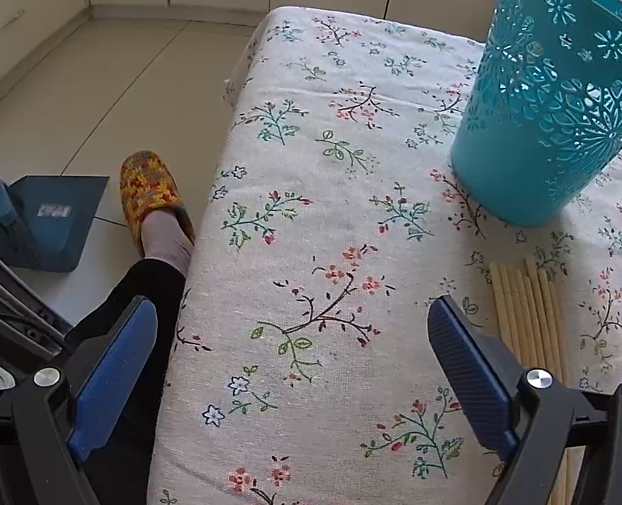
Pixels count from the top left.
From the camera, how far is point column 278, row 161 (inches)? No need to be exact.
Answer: 9 inches
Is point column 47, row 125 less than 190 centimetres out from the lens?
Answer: Yes
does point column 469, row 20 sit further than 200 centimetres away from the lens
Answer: No
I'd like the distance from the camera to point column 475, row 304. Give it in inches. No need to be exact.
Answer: 8 inches
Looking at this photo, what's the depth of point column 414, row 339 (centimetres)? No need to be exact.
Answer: 18 centimetres
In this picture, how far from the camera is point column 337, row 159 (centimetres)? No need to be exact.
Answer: 24 centimetres
